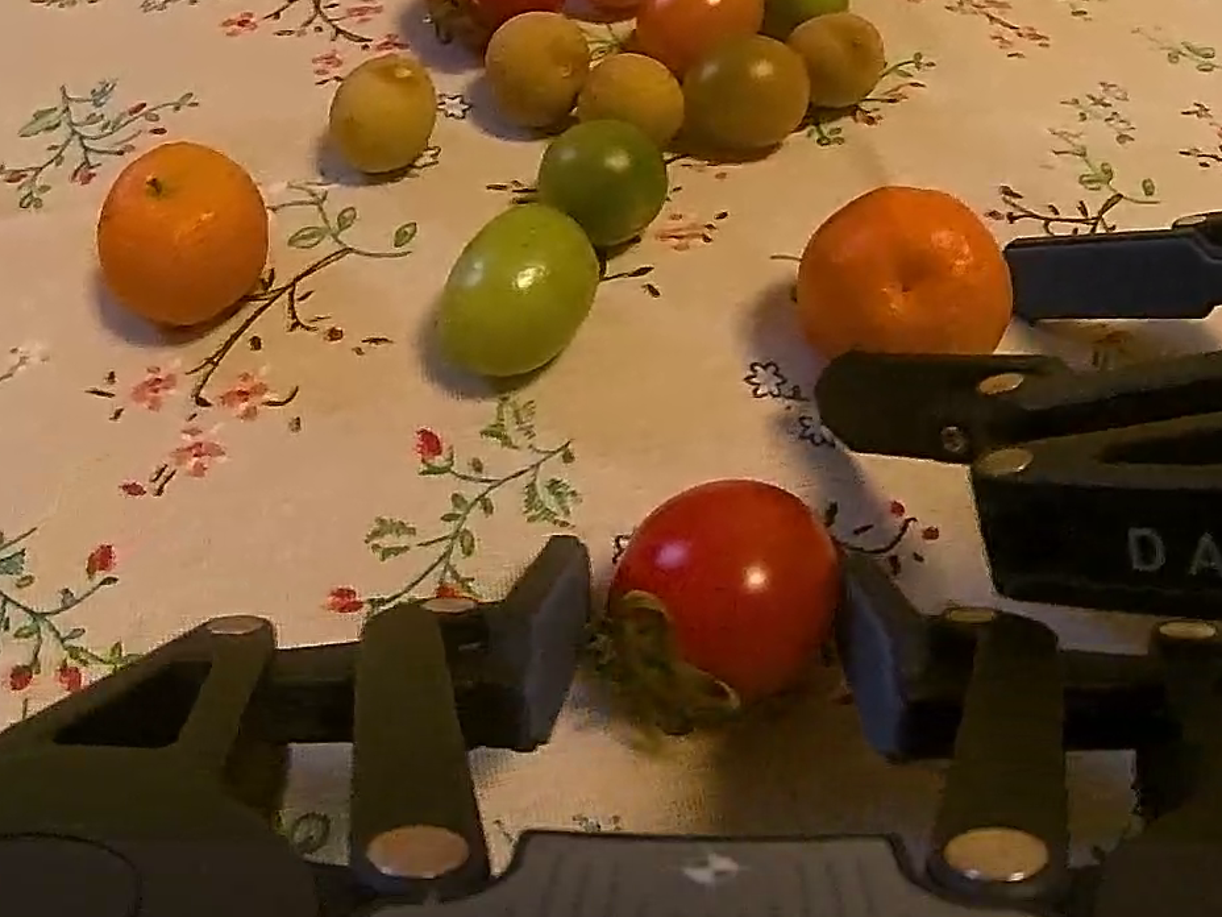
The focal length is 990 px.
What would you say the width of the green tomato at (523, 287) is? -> Around 25 mm.
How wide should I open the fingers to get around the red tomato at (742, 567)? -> Around 30 mm.
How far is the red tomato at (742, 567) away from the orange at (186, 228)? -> Around 120 mm.
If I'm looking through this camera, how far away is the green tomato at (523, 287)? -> Around 176 mm.
